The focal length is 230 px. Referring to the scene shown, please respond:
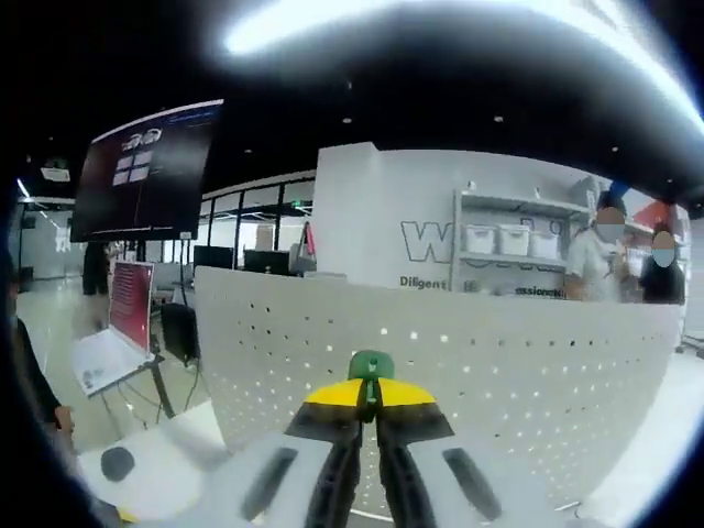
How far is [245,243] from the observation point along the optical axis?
404.1 cm

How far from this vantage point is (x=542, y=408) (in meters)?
0.147

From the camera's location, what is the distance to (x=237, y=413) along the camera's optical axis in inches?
10.65

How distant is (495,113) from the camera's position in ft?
5.812

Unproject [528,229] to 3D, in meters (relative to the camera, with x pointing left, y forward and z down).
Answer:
(-1.457, 1.704, -0.369)

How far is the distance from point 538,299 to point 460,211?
1.989 m

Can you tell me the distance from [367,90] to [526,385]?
8.245 feet

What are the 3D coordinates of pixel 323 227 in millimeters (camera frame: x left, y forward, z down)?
(523, 2795, -531)

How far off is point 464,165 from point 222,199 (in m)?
4.786

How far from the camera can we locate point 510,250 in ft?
5.818

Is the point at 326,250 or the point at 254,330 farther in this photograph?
the point at 326,250

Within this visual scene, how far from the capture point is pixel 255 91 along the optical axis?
1.688 meters

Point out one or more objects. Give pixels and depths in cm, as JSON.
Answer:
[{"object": "green hook", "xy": [372, 364], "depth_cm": 11.6}]

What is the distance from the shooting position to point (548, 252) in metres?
1.668

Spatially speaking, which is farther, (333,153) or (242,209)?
(242,209)

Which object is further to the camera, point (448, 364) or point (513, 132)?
point (513, 132)

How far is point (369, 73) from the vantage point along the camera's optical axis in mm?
1565

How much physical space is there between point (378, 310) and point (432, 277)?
8.296 feet
